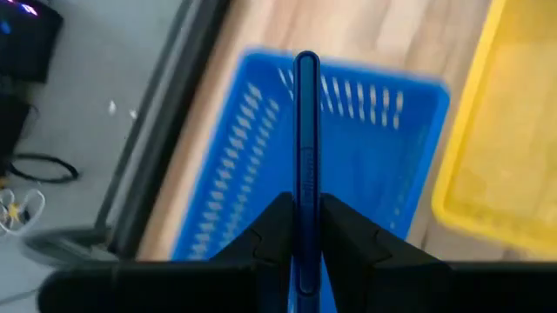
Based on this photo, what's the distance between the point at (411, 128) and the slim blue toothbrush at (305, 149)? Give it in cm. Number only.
9.8

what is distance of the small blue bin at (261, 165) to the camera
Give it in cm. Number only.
20.5

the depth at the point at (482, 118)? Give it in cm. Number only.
16.0

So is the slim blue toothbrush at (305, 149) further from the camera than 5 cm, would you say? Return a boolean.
true

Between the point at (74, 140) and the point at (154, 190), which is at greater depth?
point at (74, 140)

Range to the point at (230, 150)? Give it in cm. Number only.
17.6

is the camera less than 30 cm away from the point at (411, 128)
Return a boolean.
true

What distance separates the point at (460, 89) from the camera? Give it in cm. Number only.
17.0

